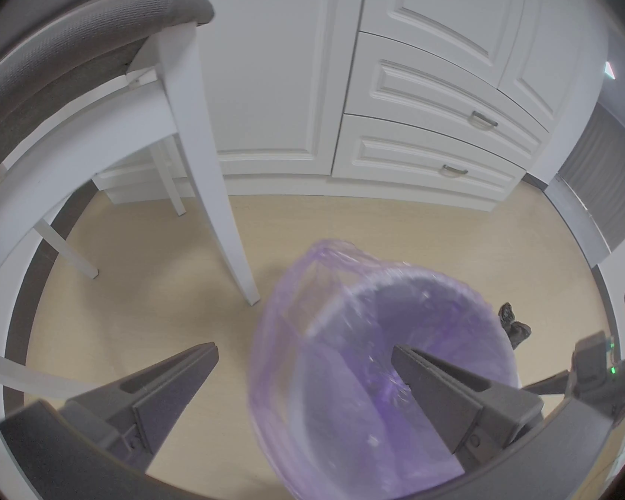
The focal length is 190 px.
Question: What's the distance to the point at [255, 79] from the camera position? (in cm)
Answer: Looks like 30.3 centimeters.

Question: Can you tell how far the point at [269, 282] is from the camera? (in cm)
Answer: Its depth is about 41.9 centimeters.

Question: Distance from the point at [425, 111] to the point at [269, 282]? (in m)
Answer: It comes to 0.555 meters.

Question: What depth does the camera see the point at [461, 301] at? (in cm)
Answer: Around 17.8 centimeters.

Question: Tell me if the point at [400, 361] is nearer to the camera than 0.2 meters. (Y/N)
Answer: Y

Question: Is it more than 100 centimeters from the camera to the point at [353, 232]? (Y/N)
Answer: N

